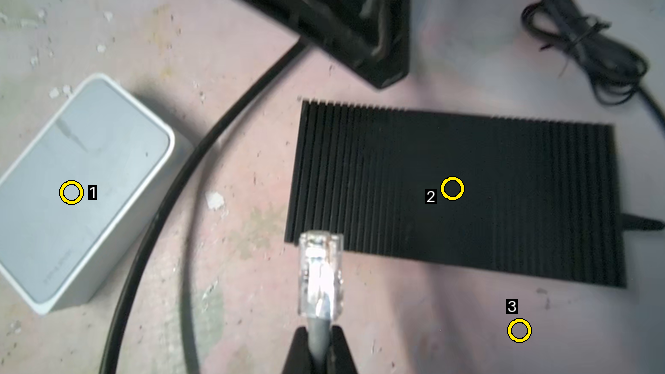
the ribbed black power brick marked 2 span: 0.166 metres
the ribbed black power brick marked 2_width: 0.077 metres
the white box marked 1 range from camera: 0.150 metres
